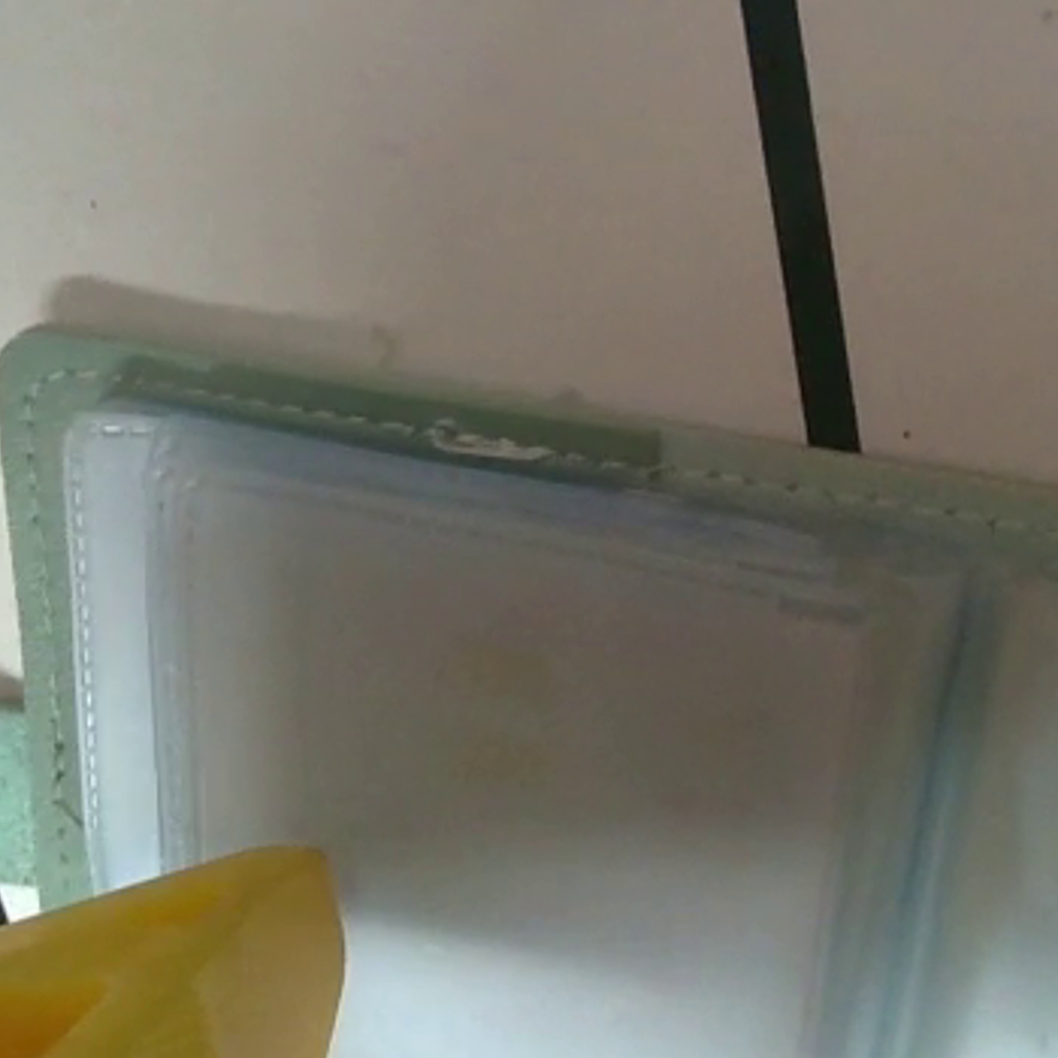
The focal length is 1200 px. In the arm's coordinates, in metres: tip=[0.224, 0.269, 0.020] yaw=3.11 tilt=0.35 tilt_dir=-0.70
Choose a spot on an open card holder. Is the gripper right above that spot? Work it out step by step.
Open card holder: pixel (521, 726)
Where the gripper would land: (732, 895)
Offset right in the picture ~ -0.016 m
Offset up in the picture ~ 0.012 m
Picture right, in the arm's axes = (cos(yaw), sin(yaw)) = (cos(3.11), sin(3.11)) = (-1.000, 0.032)
Picture up, in the arm's axes = (-sin(yaw), cos(yaw)) = (-0.032, -1.000)
Move = offset right * picture right + offset up * picture up = -0.016 * (-1.000, 0.032) + 0.012 * (-0.032, -1.000) = (0.016, -0.013) m
Target = tip + move = (0.224, 0.269) + (0.016, -0.013) = (0.240, 0.256) m
Length of the move = sqrt(0.016**2 + (-0.013)**2) = 0.021 m
Lined up (within 0.02 m)? 0.021 >= 0.02, so no
